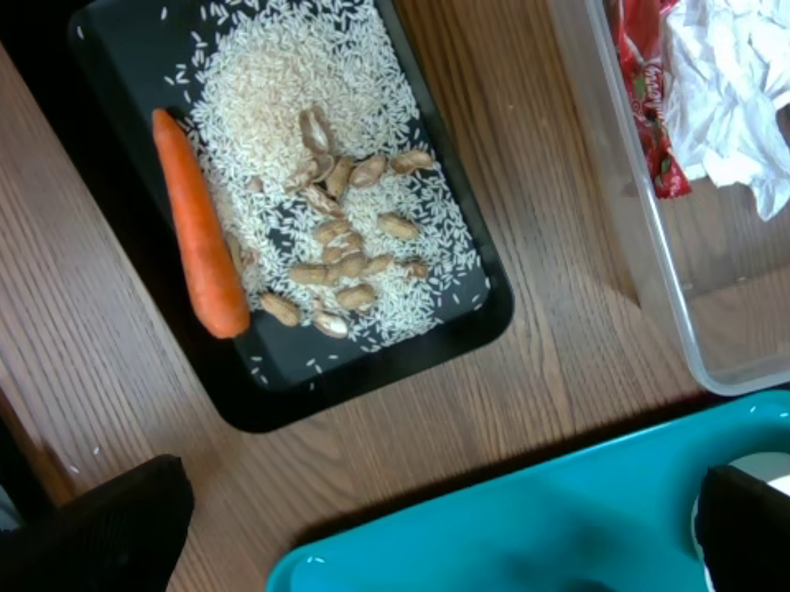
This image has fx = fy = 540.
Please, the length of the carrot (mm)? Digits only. 132
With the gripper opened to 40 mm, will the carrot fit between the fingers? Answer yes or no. yes
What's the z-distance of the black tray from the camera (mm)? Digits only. 299
